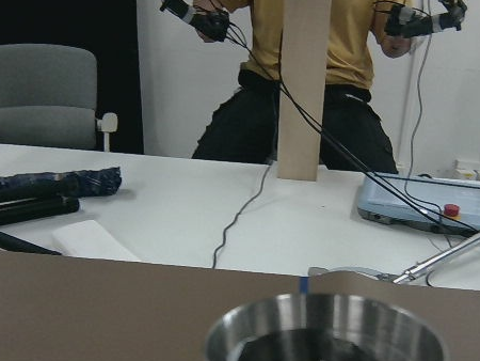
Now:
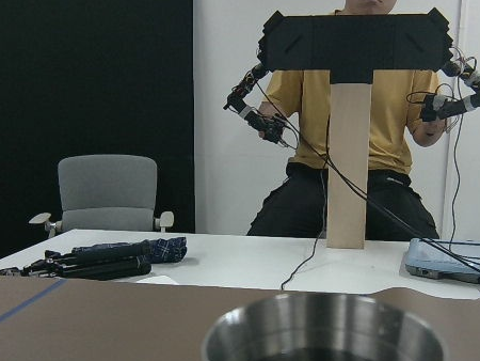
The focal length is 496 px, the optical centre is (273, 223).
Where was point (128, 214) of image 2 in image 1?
[66, 114]
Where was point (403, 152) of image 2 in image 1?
[365, 63]
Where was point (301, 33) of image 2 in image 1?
out of view
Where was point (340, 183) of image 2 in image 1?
[293, 110]
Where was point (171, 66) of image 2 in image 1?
out of view
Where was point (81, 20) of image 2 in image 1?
out of view
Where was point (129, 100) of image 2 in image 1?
out of view
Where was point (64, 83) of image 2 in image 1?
out of view
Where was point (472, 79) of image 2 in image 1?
out of view
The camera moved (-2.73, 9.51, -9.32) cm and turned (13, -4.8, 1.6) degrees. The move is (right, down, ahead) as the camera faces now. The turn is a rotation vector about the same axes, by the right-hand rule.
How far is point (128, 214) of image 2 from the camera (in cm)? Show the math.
Match in image 1: (66, 114)
Lens distortion: small
Without the rotation = (66, 114) rotated by (-13, 4.8, -1.6) degrees = (116, 235)
Shift in y = 235 - 214 = 21 px
Pixels from centre = 235 - 223 = 12 px
Depth = (focal length × move down - pixels from centre × move ahead) / shift = (496 × 9.51 - 12 × (-9.32)) / 21 = (4716.96 - (-111.84)) / 21 = 4828.8 / 21 = 229.9 cm
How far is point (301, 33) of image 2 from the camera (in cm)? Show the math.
Match in image 1: out of view, so can't triangulate
Depth by eye ≈ 113.6 cm
